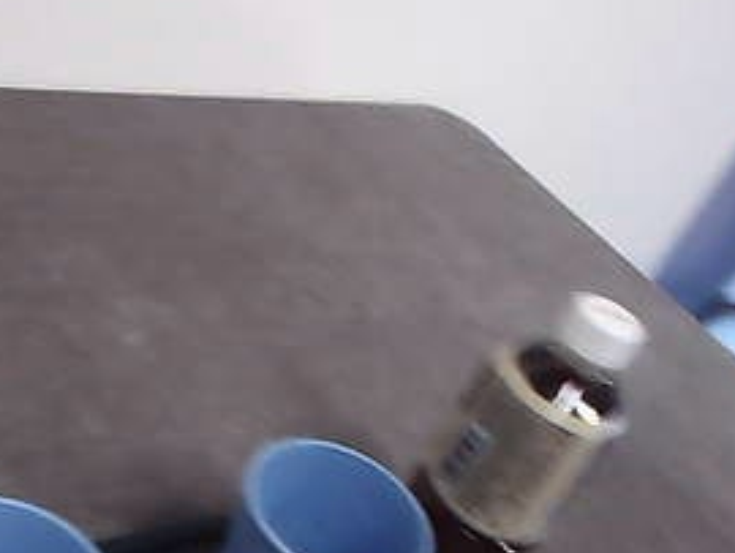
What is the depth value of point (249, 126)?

It's about 106.3 cm away.

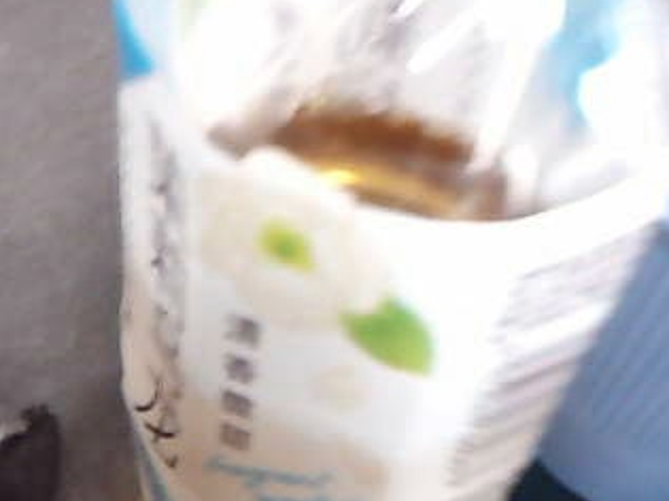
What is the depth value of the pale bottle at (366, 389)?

It's about 10.8 cm away.

